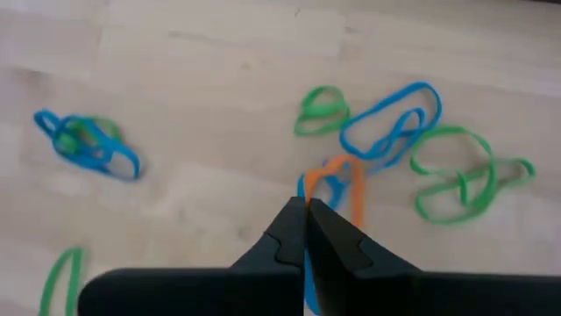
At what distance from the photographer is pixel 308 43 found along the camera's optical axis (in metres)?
0.208

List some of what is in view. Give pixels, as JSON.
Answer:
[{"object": "orange rubber band", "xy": [357, 193]}]

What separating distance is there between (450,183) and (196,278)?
19.7cm

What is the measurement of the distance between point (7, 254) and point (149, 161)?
144 millimetres

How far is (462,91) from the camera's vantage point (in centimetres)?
19.1

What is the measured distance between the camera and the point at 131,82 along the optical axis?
0.740 ft

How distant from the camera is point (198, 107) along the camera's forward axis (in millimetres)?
217

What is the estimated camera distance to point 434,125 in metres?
0.188

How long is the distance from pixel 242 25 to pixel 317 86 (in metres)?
0.076

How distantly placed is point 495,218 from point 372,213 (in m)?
0.078

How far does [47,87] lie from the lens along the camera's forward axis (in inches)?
9.28

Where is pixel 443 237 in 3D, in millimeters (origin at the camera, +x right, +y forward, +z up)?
(108, 187, -52)

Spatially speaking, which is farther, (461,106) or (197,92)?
(197,92)

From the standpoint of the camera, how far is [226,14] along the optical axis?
8.59 inches

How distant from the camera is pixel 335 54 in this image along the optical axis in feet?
0.672

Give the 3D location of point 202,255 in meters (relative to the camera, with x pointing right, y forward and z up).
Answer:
(-0.059, 0.209, -0.071)

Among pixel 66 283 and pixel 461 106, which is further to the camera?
pixel 66 283
